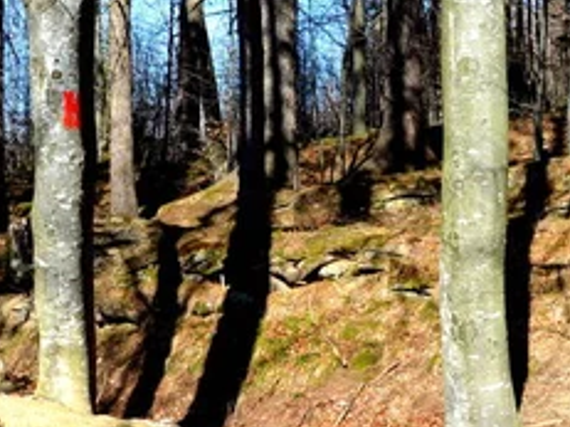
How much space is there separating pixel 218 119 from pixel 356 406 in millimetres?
11849

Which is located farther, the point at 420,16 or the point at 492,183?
the point at 420,16

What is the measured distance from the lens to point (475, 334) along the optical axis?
5904 mm

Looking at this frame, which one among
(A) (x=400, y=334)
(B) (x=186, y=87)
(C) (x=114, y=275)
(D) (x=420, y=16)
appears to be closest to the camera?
(A) (x=400, y=334)

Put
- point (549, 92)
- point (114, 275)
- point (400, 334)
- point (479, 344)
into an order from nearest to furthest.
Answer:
point (479, 344) → point (400, 334) → point (114, 275) → point (549, 92)

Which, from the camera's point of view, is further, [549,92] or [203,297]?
[549,92]

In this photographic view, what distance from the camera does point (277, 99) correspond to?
14.8 m

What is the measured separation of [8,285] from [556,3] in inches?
946

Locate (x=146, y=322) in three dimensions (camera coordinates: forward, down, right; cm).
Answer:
(1111, 117, -146)

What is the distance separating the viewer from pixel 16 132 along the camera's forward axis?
36.3 meters

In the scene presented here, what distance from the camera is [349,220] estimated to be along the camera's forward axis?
11875 mm

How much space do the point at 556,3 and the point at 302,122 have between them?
10.6m

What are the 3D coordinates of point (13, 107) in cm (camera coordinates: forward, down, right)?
(3436, -342, -874)

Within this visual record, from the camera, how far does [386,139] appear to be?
1479 centimetres

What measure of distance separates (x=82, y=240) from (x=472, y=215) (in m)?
2.42

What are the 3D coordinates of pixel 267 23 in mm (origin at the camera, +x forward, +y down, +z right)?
(14823, -2704, -227)

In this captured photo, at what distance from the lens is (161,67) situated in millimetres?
34235

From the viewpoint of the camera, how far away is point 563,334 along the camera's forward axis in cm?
882

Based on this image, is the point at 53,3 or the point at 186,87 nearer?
the point at 53,3

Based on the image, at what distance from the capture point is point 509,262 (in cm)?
985

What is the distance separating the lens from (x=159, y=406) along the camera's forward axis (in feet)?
33.2

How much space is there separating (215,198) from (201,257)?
311 centimetres

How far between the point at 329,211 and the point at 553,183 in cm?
269
